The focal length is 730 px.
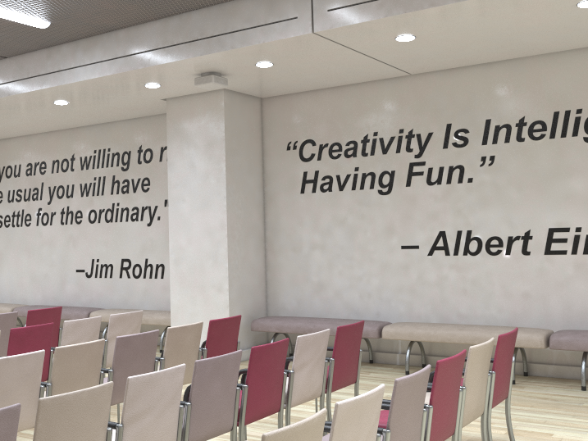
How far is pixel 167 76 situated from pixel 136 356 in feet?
13.2

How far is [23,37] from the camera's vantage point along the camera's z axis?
8.36 meters

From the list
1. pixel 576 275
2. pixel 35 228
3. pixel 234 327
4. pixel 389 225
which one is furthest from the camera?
pixel 35 228

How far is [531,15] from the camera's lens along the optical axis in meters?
6.51

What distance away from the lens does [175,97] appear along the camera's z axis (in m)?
9.77

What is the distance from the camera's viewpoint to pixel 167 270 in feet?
35.9

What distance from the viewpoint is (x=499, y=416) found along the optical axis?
6.31m

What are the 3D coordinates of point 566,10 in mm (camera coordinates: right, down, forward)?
(2381, -1842, 6401)

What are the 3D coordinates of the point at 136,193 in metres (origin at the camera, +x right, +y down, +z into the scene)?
(-2.47, -0.43, 11.30)

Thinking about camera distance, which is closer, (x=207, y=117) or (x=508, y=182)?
(x=508, y=182)

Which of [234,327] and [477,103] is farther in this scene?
[477,103]

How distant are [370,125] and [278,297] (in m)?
2.64

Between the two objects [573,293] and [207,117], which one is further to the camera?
[207,117]

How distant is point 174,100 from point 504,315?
5038 millimetres

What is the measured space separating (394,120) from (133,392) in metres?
6.00

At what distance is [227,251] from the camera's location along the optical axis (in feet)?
30.4

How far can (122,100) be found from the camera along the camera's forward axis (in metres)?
9.80

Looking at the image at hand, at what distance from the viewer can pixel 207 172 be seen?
9460mm

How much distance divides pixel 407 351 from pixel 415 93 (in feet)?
10.1

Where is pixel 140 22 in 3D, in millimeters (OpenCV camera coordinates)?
(-1699, -2194, 7960)

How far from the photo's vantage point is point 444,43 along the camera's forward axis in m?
7.37

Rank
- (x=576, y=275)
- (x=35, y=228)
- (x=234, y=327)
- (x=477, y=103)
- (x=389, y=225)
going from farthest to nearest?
1. (x=35, y=228)
2. (x=389, y=225)
3. (x=477, y=103)
4. (x=576, y=275)
5. (x=234, y=327)

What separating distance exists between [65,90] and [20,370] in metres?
5.28
